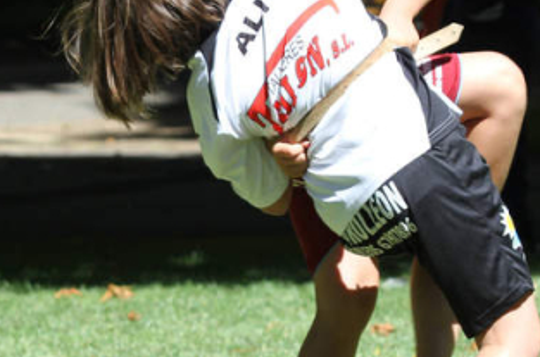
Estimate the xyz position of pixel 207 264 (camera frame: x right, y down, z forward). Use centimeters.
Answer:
(-29, 41, 1668)

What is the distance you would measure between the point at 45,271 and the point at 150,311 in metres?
1.88

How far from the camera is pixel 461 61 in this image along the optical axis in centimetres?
834

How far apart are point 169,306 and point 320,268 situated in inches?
250

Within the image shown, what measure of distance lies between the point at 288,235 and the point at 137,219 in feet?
3.27

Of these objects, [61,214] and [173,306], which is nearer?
[173,306]

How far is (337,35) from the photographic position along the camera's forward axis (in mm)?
7365

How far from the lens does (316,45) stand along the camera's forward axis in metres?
7.33

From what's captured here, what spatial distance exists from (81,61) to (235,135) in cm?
54

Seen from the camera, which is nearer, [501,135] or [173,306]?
[501,135]

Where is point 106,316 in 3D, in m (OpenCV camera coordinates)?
(-0.67, 0.56, 14.31)

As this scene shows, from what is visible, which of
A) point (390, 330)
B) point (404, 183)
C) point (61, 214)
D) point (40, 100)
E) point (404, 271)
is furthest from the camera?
point (40, 100)

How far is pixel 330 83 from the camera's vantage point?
736 cm

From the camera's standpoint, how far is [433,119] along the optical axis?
7.60 meters

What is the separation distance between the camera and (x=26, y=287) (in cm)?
1550

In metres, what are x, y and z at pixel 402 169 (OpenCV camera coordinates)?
(0.28, -0.02, 7.38)

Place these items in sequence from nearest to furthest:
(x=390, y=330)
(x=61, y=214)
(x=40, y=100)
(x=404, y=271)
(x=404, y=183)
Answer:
(x=404, y=183) → (x=390, y=330) → (x=404, y=271) → (x=61, y=214) → (x=40, y=100)

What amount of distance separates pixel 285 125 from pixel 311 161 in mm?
131

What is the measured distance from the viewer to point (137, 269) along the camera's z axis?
54.0 feet

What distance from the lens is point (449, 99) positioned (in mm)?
8148

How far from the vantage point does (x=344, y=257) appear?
8238 mm

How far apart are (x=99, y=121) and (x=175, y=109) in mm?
1709

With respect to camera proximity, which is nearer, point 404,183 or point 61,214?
point 404,183
